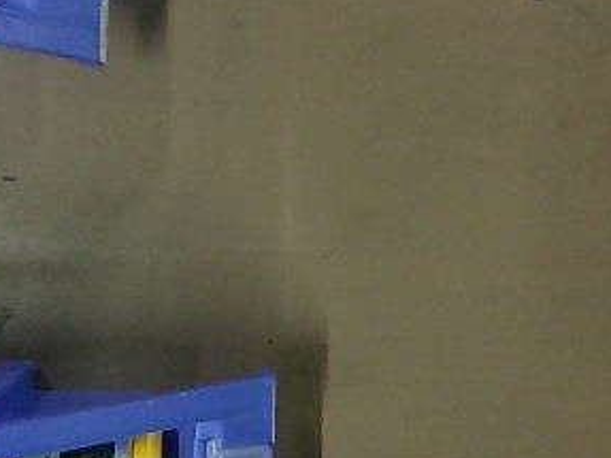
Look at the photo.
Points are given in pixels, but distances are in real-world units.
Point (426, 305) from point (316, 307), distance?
49 millimetres
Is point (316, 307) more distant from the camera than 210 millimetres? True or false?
True
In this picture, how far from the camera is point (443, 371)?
436 millimetres
